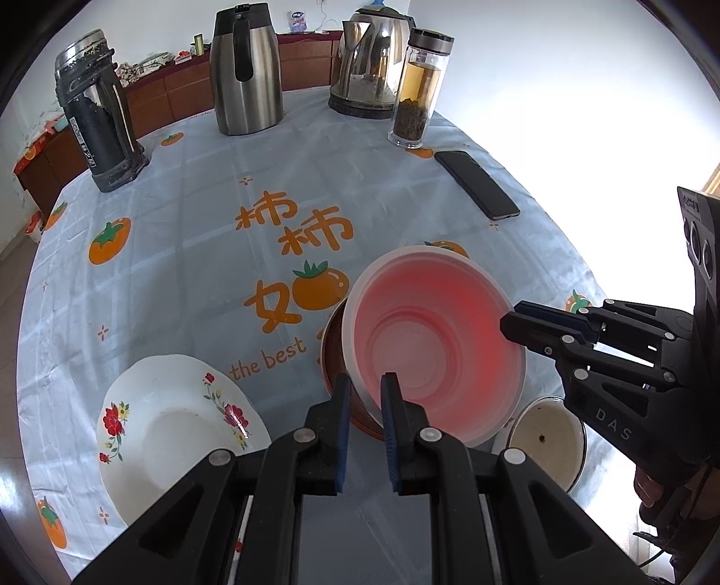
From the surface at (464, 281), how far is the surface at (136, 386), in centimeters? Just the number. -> 27.6
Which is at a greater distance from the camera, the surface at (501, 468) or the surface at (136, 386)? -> surface at (136, 386)
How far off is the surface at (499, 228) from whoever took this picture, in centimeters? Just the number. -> 35.3
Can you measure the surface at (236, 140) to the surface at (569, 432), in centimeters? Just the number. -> 64.0
